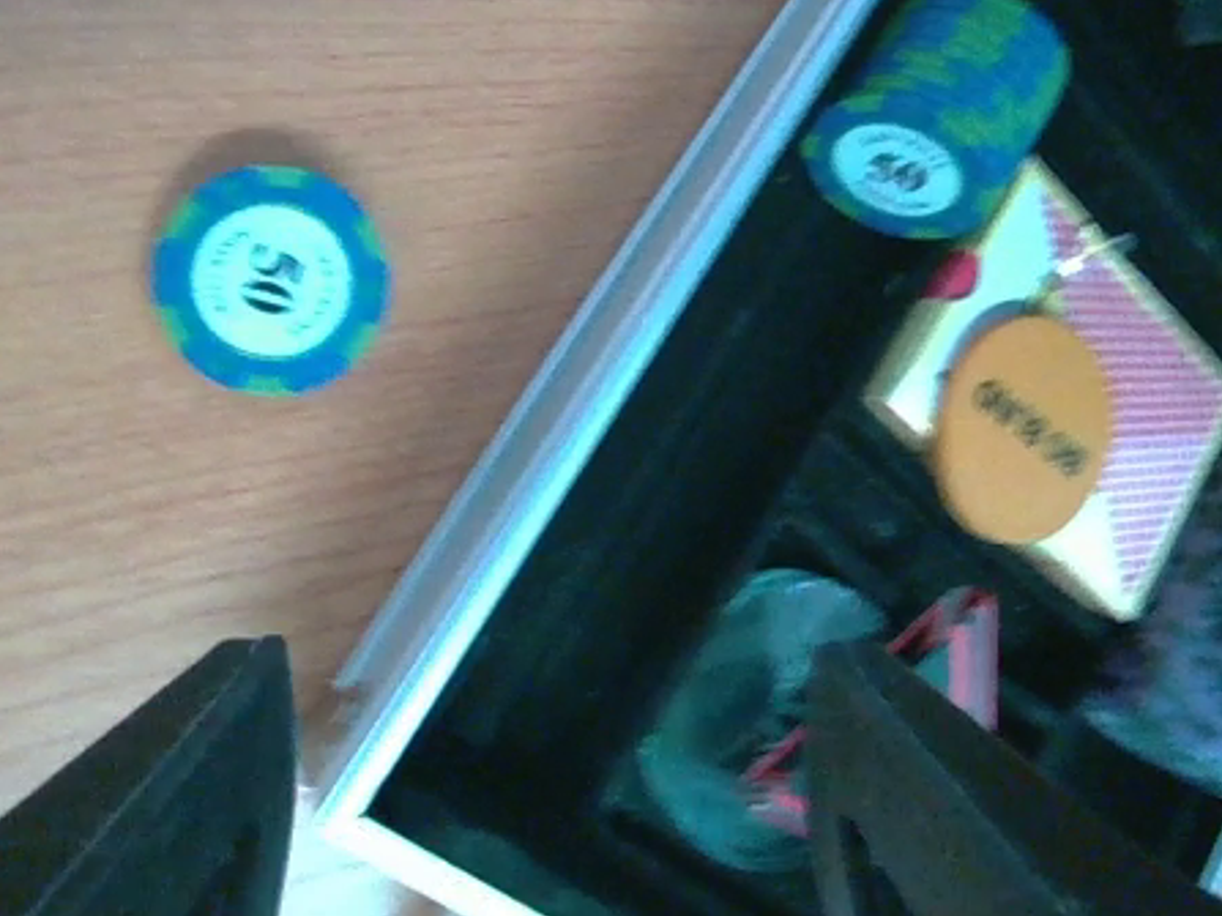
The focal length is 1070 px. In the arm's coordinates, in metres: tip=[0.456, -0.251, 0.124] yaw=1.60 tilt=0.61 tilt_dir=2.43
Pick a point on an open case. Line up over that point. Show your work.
Open case: at (583, 375)
Where the gripper would land: (297, 515)
Error right in the image ≈ 0.045 m
Error up in the image ≈ 0.026 m
Image right, in the arm's axes = (cos(yaw), sin(yaw)) = (cos(1.60), sin(1.60)) = (-0.029, 1.000)
Image up, in the arm's axes = (-sin(yaw), cos(yaw)) = (-1.000, -0.029)
Move = error right × image right + error up × image up = 0.045 × (-0.029, 1.000) + 0.026 × (-1.000, -0.029) = (-0.027, 0.044) m
New position = tip + move = (0.456, -0.251) + (-0.027, 0.044) = (0.429, -0.207) m
Length of the move = √((-0.027)² + 0.044²) = 0.052 m
Already lined up (within 0.02 m)? 0.052 ≥ 0.02, so no
